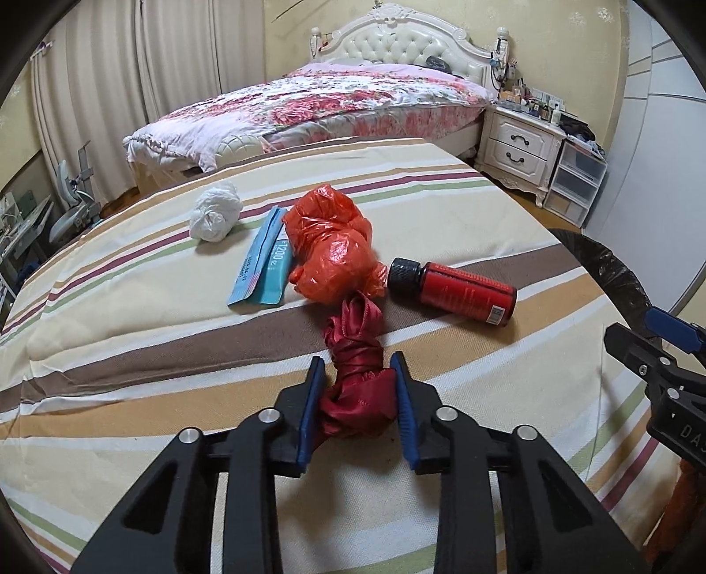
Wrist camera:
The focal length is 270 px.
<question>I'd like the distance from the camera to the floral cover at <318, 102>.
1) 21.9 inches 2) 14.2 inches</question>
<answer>1</answer>
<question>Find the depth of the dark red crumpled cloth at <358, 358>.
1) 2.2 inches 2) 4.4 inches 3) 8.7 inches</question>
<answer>2</answer>
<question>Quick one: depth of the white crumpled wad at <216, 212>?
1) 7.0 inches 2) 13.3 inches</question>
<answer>1</answer>
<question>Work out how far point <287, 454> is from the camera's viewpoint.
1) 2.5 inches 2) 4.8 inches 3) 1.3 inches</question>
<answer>1</answer>
